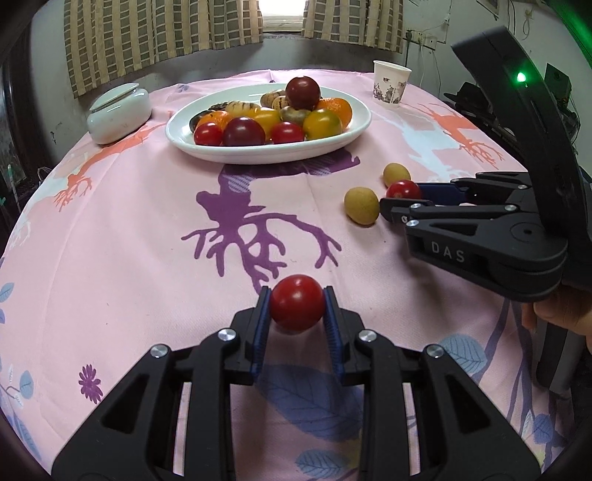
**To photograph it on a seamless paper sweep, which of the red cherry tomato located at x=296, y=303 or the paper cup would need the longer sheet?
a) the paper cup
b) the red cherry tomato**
a)

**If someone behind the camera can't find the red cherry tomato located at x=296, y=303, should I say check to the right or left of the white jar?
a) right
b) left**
a)

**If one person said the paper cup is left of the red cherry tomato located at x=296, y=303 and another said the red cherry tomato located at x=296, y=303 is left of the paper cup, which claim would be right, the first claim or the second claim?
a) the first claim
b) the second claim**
b)

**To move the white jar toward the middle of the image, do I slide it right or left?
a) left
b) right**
b)

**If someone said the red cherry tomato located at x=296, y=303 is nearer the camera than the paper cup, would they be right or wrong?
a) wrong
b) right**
b)

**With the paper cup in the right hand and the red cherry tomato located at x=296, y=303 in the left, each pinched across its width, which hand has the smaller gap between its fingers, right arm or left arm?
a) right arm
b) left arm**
b)

